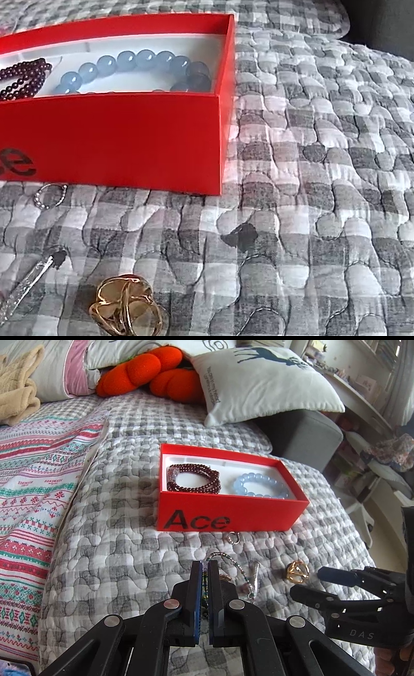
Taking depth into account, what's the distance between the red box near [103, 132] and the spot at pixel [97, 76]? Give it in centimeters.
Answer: 5.1 cm
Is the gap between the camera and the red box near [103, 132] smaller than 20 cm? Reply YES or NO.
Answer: YES
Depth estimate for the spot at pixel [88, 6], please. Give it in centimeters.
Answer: 42.0 cm
